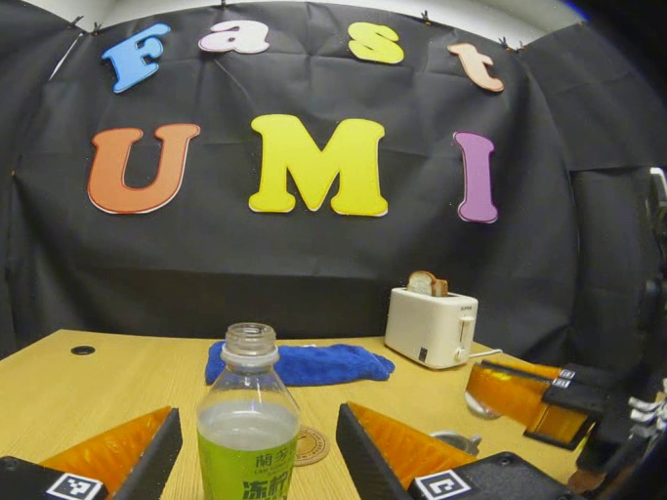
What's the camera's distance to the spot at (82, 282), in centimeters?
55.3 cm
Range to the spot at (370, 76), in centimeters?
77.2 cm
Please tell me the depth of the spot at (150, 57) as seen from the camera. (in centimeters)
64.3 cm
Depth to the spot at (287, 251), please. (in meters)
0.681 m
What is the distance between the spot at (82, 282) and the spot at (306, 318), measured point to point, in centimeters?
56.0 cm
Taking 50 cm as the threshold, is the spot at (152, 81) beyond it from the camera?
Yes
